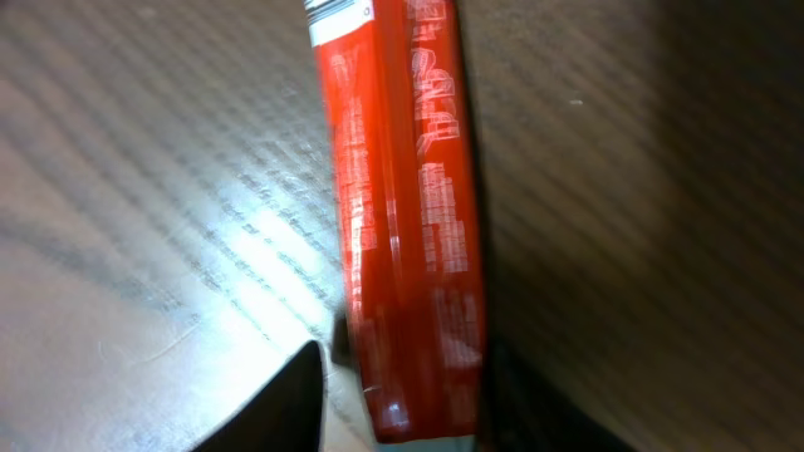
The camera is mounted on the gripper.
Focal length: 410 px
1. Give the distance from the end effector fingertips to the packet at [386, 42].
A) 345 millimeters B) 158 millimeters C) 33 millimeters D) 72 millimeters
D
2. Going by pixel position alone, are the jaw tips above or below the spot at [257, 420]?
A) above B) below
A
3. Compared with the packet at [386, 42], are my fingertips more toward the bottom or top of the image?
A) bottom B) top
A
